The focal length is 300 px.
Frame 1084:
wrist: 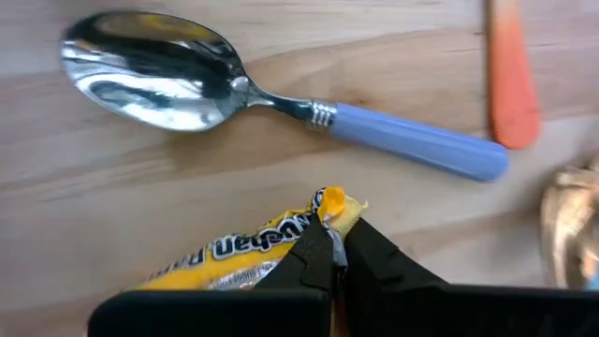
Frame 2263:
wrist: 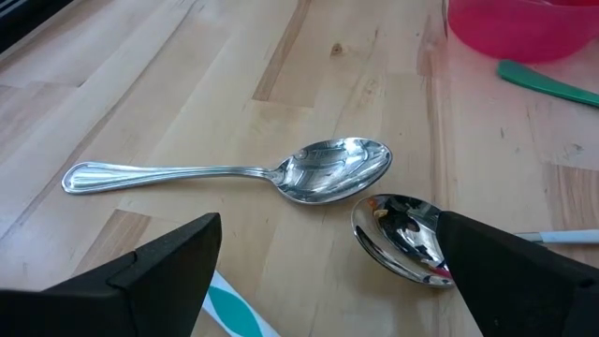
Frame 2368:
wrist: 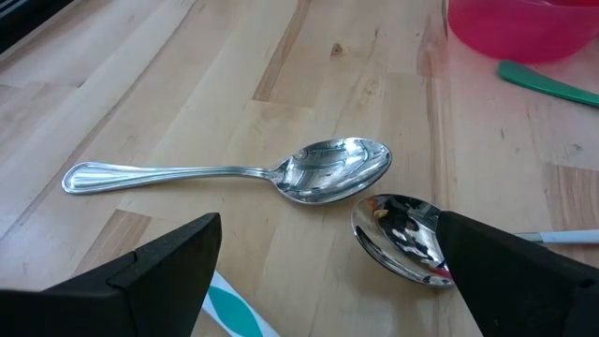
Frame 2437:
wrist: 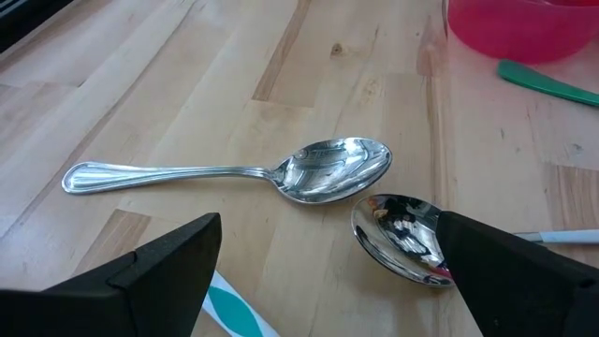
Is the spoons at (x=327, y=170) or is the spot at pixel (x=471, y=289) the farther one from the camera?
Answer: I think the spoons at (x=327, y=170).
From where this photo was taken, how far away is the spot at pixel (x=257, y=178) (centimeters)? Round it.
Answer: 17 centimetres, roughly.
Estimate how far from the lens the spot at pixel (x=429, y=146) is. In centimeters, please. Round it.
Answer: Somewhere near 18 centimetres.
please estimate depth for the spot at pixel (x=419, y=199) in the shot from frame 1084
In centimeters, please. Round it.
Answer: It's 15 centimetres away.
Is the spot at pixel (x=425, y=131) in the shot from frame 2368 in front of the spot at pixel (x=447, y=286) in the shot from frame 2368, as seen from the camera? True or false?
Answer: false
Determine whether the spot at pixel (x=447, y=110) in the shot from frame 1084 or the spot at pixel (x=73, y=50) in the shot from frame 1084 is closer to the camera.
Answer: The spot at pixel (x=73, y=50) in the shot from frame 1084 is closest.
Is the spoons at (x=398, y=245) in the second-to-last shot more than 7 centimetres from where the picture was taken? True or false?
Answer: true
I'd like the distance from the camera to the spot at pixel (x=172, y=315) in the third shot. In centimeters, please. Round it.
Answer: 8 centimetres or so.
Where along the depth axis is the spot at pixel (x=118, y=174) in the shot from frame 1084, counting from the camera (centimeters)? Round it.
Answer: It's roughly 11 centimetres from the lens.
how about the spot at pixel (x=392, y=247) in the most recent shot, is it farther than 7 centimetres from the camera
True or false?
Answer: true
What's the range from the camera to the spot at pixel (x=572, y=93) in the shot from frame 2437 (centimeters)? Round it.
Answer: 19 centimetres, roughly.
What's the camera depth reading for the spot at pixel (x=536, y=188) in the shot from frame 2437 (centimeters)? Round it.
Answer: The spot at pixel (x=536, y=188) in the shot from frame 2437 sits about 16 centimetres away.
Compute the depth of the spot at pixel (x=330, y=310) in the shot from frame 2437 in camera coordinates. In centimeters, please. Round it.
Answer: It's 13 centimetres away.
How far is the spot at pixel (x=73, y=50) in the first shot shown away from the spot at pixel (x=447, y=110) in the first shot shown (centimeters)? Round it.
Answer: Straight line: 14 centimetres.
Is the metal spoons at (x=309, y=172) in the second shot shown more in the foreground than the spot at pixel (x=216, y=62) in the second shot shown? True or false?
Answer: true
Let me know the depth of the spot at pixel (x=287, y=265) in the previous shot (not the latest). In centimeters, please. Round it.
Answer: Roughly 14 centimetres.
